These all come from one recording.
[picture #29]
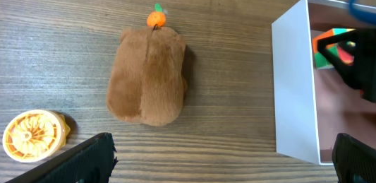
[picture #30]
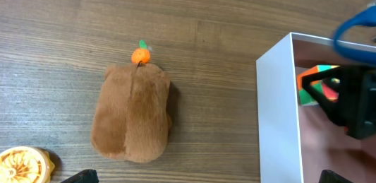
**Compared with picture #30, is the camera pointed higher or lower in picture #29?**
Lower.

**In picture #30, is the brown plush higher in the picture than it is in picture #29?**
No.

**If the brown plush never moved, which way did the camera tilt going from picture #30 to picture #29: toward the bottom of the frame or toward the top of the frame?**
Toward the bottom of the frame.

